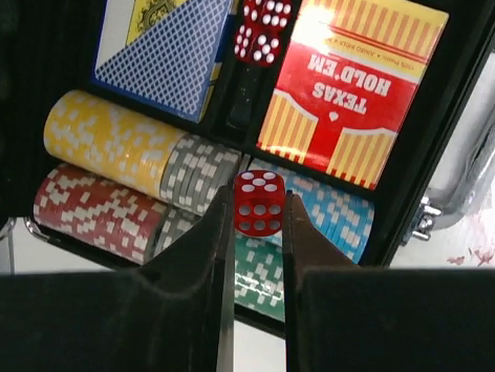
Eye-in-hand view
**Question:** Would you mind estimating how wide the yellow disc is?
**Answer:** 37 mm

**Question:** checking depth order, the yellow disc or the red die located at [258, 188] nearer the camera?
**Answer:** the red die

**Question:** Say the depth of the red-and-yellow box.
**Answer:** 192 mm

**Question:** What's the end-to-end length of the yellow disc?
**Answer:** 65 mm

